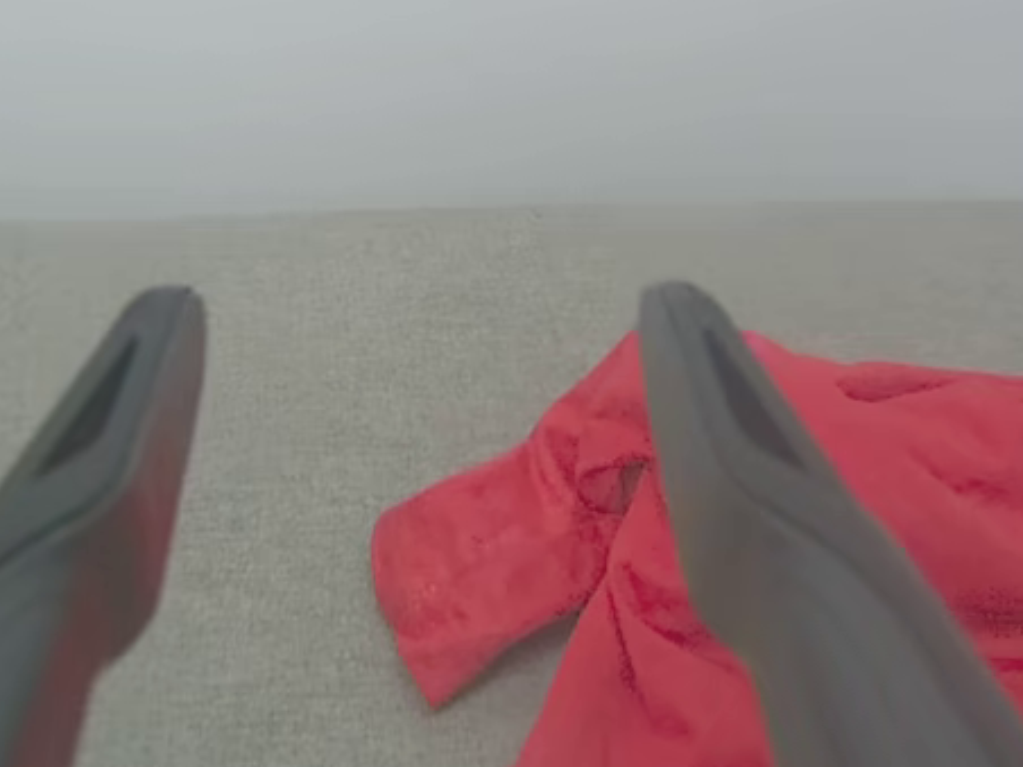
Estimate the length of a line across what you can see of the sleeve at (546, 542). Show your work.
True span: about 4.5 cm
Endpoints: (489, 463), (587, 599)
Span in the image = sqrt((587 - 489)^2 + (599 - 463)^2) = 168 px
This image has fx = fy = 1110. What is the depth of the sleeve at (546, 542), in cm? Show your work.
Distance = focal length * true span / span in the image = 1110 * 4.5 / 168 = 29.7 cm
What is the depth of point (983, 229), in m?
0.510
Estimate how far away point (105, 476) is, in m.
0.080
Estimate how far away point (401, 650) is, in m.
0.278
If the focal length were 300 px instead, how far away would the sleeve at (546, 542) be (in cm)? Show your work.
Distance = focal length * true span / span in the image = 300 * 4.5 / 168 = 8.0 cm
